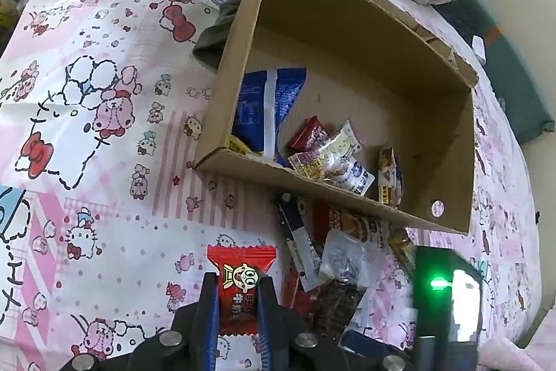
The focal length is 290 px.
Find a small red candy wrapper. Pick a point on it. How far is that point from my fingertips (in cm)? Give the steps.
Where the fingertips would meet: pixel (235, 286), depth ≈ 13.1 cm
Small red candy wrapper: pixel (240, 267), depth ≈ 11.6 cm
Ahead = object depth - fingertip depth = 11.6 - 13.1 = -1.5 cm
Right of the fingertips ≈ 0.2 cm
Down from the fingertips ≈ -1.2 cm
Distance = √(ahead² + right² + down²) = √((-1.5)² + 0.2² + (-1.2)²) = 1.9 cm
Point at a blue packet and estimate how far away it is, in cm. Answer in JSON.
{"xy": [267, 96], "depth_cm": 22.7}
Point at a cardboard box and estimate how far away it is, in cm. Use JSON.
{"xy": [403, 94], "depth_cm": 31.4}
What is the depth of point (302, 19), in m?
0.24
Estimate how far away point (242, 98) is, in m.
0.23
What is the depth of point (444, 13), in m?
0.78
